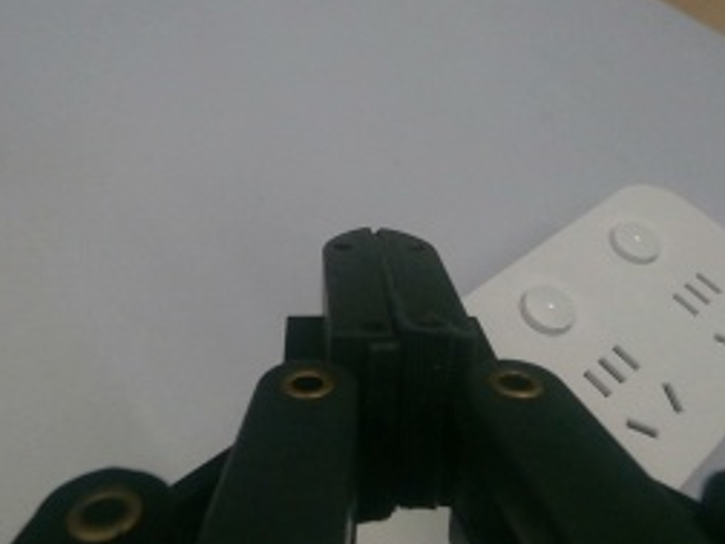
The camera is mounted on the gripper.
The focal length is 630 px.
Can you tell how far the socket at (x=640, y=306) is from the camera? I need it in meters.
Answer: It's about 0.177 meters away.
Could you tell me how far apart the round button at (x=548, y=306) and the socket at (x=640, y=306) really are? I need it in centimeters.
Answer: 2.8 centimeters
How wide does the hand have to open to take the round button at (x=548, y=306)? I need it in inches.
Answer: About 0.6 inches.
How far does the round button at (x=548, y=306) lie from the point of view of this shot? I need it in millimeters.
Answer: That's 173 millimeters.
